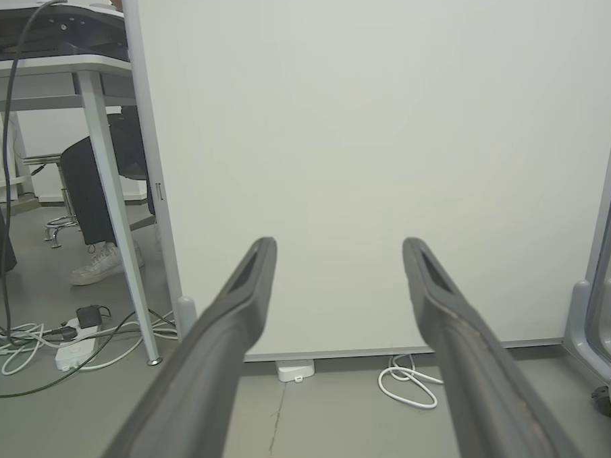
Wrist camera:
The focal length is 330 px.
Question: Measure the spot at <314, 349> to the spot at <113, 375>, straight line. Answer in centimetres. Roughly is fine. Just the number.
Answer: 56

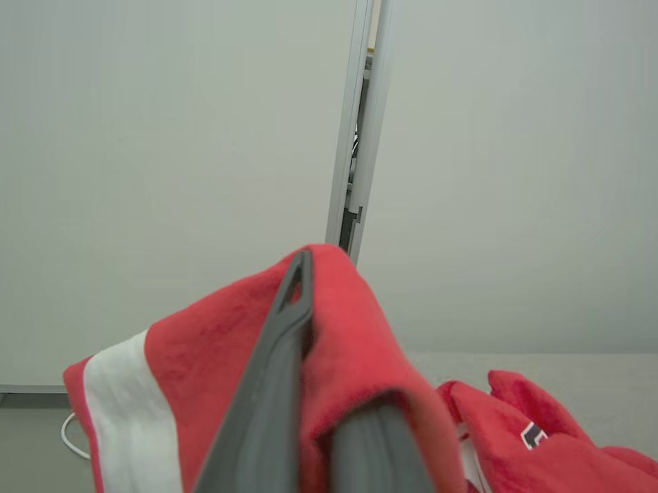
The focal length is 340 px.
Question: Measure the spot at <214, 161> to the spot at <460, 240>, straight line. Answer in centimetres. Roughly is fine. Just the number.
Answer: 53

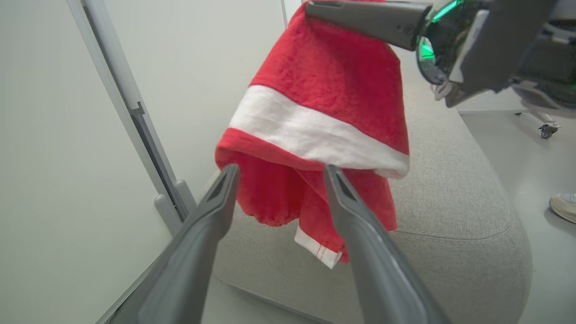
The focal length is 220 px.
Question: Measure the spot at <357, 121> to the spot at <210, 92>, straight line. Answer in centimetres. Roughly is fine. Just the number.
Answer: 76

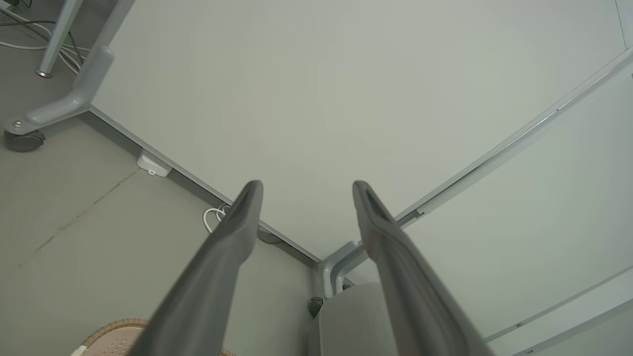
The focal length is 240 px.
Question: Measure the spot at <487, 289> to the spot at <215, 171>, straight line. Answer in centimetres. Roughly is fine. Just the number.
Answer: 133

